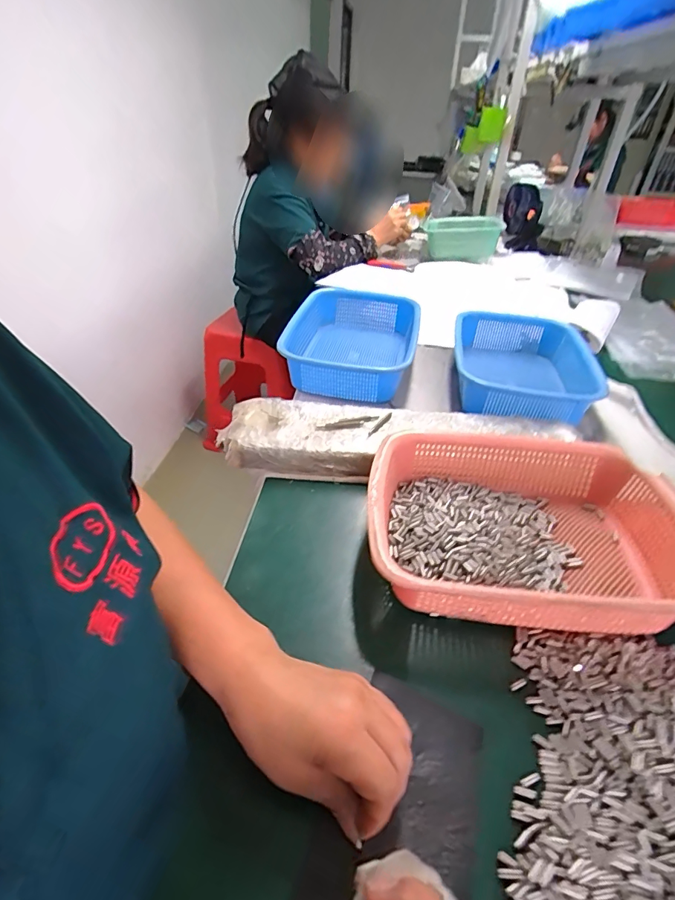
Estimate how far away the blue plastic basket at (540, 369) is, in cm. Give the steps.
Edges: (454, 359), (605, 377)
True size ≈ 24.9 cm
Apparent size = √((605 - 454)² + (377 - 359)²) = 152 px
Focal length ≈ 440 px
Distance = focal length × true size / apparent size = 440 × 24.9 / 152 = 72.1 cm
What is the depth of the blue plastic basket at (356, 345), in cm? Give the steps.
Edges: (276, 345), (417, 345)
True size ≈ 24.1 cm
Apparent size = 417 - 276 = 141 px
Distance = focal length × true size / apparent size = 440 × 24.1 / 141 = 75.2 cm
